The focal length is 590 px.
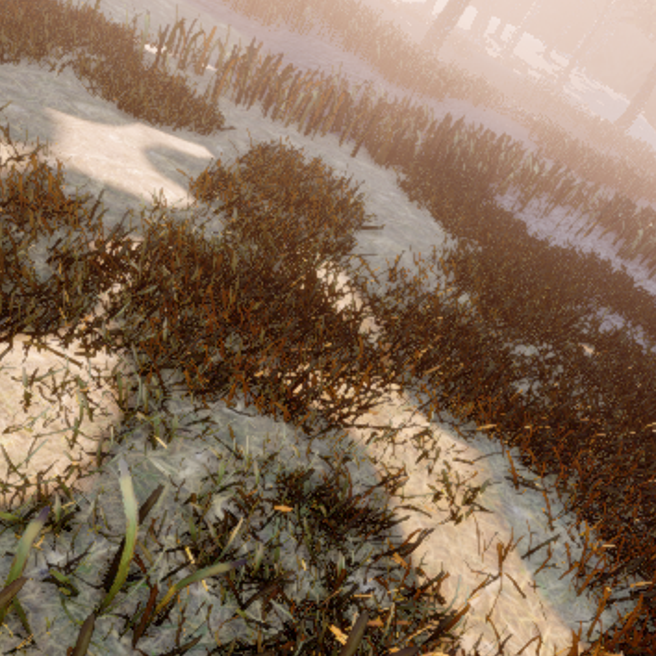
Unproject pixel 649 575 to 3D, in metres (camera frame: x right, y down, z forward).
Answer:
(3.19, 2.49, 5.84)

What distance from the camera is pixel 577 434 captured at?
288 inches

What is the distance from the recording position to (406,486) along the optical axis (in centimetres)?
537

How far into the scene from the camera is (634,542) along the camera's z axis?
236 inches

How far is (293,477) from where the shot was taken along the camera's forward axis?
15.2 feet

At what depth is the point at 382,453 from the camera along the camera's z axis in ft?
18.4

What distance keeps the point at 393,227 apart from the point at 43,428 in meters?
8.47

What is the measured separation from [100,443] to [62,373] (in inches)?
40.2

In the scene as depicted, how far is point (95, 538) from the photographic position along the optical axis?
326cm

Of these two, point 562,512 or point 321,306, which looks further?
point 321,306

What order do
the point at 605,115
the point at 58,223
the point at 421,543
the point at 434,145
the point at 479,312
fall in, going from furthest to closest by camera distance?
the point at 605,115
the point at 434,145
the point at 479,312
the point at 58,223
the point at 421,543

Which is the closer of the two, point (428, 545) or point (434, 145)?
point (428, 545)

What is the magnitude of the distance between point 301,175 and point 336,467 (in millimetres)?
6895

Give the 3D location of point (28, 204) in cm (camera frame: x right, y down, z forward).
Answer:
(-303, -122, 600)

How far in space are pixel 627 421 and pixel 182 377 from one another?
6.65 meters

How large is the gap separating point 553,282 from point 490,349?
4770 mm

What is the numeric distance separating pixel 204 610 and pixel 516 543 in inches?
115

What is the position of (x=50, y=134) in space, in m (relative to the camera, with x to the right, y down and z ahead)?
(-3.70, -2.53, 8.03)

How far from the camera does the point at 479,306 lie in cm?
963

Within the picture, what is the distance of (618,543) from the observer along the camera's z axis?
235 inches

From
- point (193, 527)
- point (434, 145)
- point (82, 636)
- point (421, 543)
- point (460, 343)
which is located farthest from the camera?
point (434, 145)

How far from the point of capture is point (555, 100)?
54.7 meters
